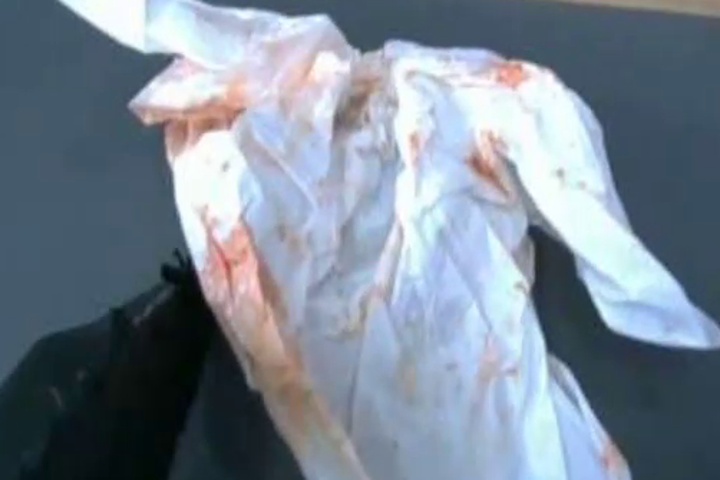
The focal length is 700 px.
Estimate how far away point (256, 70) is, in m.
0.117
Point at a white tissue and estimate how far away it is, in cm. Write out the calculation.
Position in the image: (360, 191)
Edge pixels: (251, 382), (616, 194)
Size in the image = √((616 − 251)² + (382 − 194)²) = 411 px
Actual size ≈ 6.1 cm
Distance = focal length × actual size ÷ size in the image = 700 × 6.1 ÷ 411 = 10.4 cm
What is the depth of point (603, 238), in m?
0.112
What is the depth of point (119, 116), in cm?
14.2
